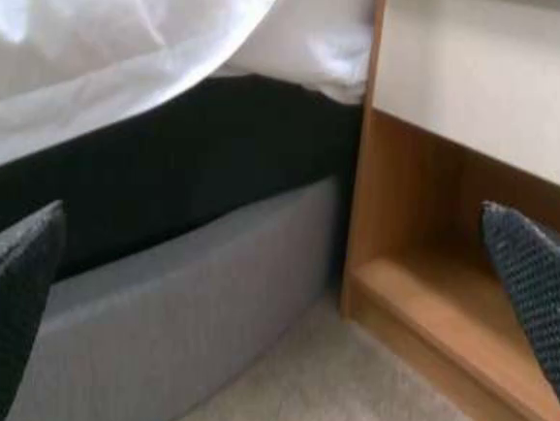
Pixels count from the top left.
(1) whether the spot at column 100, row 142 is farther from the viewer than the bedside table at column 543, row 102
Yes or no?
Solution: No.
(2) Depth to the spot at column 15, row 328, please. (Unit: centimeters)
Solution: Close to 9.0 centimeters.
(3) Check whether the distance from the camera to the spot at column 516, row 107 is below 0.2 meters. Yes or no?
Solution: No.
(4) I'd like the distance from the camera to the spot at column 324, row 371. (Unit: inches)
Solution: Maybe 28.1 inches.
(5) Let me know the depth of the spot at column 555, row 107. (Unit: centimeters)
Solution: I'd say 53.9 centimeters.
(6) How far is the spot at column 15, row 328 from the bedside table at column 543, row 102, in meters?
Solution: Around 0.583 meters, point to point.
